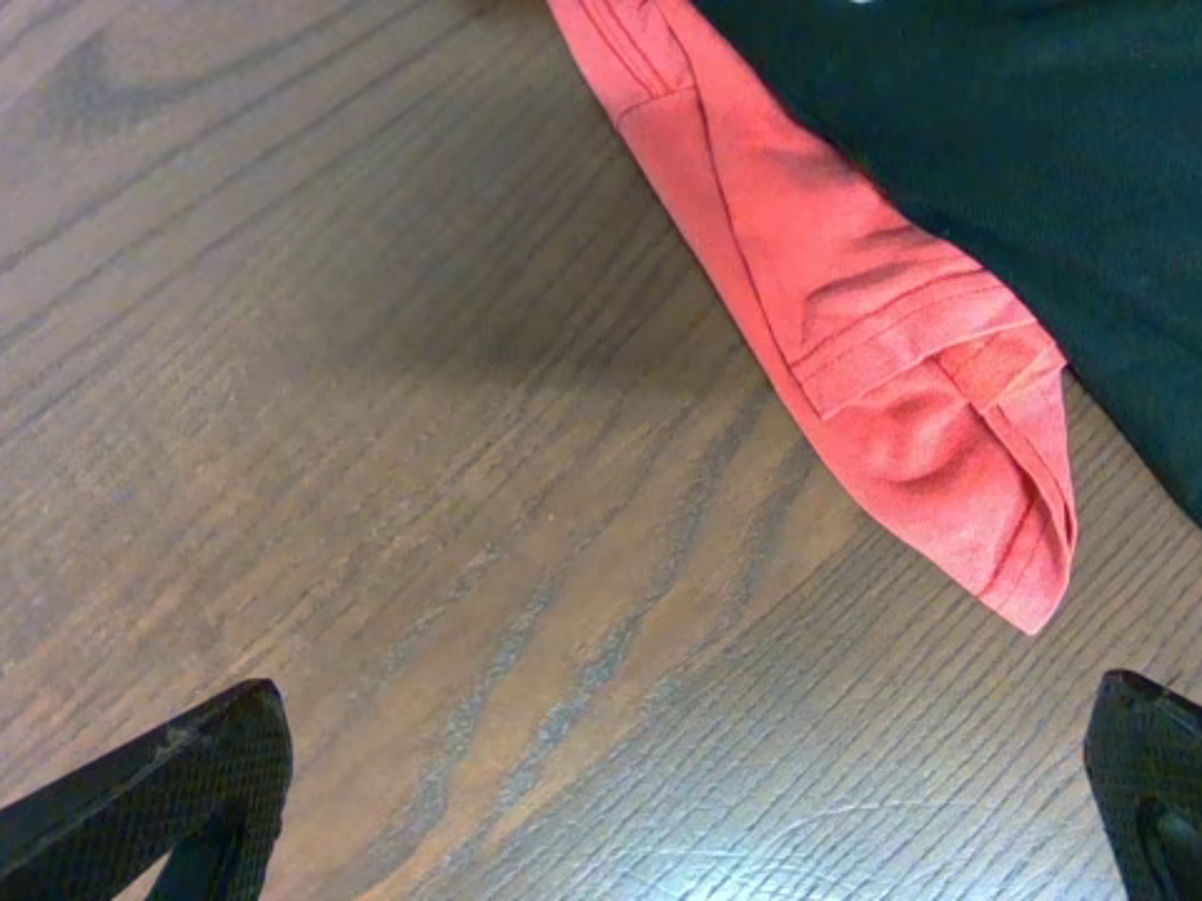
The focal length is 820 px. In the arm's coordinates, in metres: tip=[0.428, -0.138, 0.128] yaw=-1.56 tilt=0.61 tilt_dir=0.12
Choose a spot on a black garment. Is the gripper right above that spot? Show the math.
Black garment: pixel (1198, 161)
Where the gripper would land: (717, 655)
Offset right in the image ≈ 0.135 m
Offset up in the image ≈ 0.138 m
Image right, in the arm's axes = (cos(yaw), sin(yaw)) = (cos(-1.56), sin(-1.56)) = (0.011, -1.000)
Image up, in the arm's axes = (-sin(yaw), cos(yaw)) = (1.000, 0.011)
Move = offset right × image right + offset up × image up = 0.135 × (0.011, -1.000) + 0.138 × (1.000, 0.011) = (0.139, -0.133) m
New position = tip + move = (0.428, -0.138) + (0.139, -0.133) = (0.567, -0.271) m
Distance to move = √(0.139² + (-0.133)²) = 0.192 m
Lined up (within 0.02 m)? 0.192 ≥ 0.02, so no
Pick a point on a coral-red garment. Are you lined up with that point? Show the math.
Coral-red garment: pixel (907, 354)
Where the gripper would land: (717, 655)
Offset right in the image ≈ 0.051 m
Offset up in the image ≈ 0.079 m
Image right, in the arm's axes = (cos(yaw), sin(yaw)) = (cos(-1.56), sin(-1.56)) = (0.011, -1.000)
Image up, in the arm's axes = (-sin(yaw), cos(yaw)) = (1.000, 0.011)
Move = offset right × image right + offset up × image up = 0.051 × (0.011, -1.000) + 0.079 × (1.000, 0.011) = (0.080, -0.050) m
New position = tip + move = (0.428, -0.138) + (0.080, -0.050) = (0.508, -0.188) m
Distance to move = √(0.080² + (-0.050)²) = 0.094 m
Lined up (within 0.02 m)? 0.094 ≥ 0.02, so no
